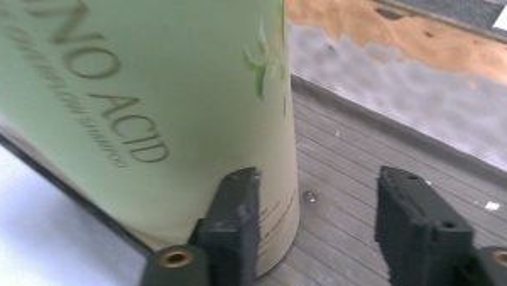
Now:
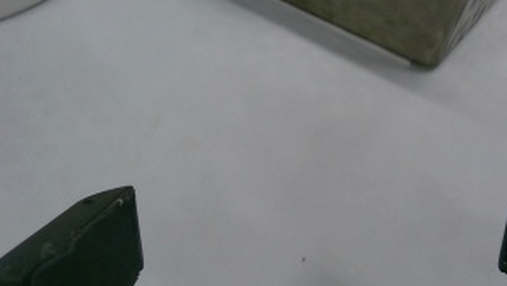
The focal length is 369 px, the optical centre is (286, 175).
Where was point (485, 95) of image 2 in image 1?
out of view
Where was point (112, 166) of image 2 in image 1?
out of view
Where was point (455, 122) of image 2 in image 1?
out of view
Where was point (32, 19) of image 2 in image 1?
out of view
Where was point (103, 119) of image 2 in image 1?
out of view
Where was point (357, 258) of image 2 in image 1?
out of view
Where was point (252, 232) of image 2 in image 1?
out of view
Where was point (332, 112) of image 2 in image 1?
out of view
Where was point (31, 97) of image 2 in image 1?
out of view
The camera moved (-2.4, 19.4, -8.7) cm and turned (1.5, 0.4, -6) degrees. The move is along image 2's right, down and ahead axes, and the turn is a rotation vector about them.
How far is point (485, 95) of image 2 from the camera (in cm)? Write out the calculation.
In image 1: out of view, so can't triangulate
Depth by eye: about 20.5 cm
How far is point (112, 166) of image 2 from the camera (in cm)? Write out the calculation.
In image 1: out of view, so can't triangulate
Depth by eye: about 18.1 cm
